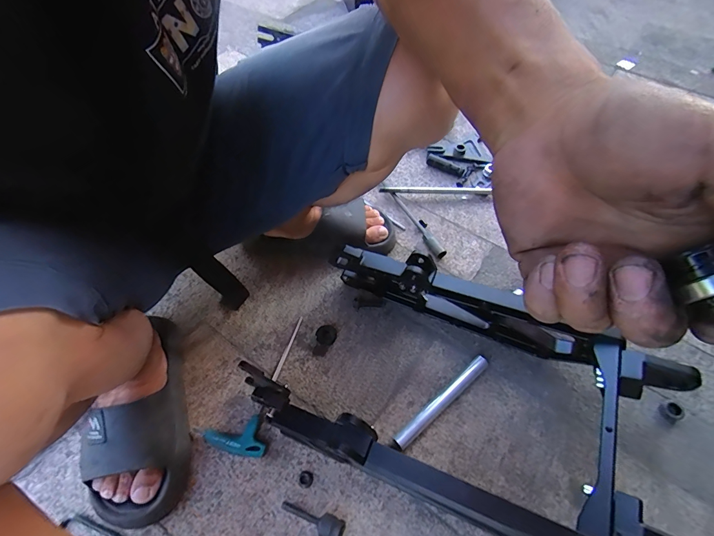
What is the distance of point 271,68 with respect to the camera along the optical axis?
1.017ft

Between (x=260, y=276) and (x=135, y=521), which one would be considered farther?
(x=260, y=276)

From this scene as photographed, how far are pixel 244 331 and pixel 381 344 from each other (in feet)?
0.68

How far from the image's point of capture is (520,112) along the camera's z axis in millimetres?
168

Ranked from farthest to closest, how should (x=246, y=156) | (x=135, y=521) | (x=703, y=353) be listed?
(x=703, y=353) → (x=135, y=521) → (x=246, y=156)

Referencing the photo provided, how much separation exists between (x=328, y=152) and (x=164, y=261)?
8.46 inches

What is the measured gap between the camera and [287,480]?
1.485 feet

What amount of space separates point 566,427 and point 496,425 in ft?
0.29

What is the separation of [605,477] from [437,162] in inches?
21.95

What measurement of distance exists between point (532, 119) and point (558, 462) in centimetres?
46.0

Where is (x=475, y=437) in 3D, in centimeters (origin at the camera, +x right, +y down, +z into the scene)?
(15.3, 21.8, 47.6)

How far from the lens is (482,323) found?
52.1cm

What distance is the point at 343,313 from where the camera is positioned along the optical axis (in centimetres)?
57.3

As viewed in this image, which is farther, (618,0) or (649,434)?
(618,0)

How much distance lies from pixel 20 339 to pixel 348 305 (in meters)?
0.44

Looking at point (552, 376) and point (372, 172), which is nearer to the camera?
point (372, 172)

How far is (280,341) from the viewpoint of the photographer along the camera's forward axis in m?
0.55

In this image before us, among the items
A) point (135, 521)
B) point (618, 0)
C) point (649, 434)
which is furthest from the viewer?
point (618, 0)

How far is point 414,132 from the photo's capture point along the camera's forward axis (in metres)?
0.30

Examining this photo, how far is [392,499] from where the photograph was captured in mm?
440

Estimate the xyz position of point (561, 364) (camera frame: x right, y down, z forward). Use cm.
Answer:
(28.7, 13.5, 51.9)

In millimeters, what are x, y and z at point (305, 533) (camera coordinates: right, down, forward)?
(-59, 304, 423)

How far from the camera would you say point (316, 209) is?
555 millimetres
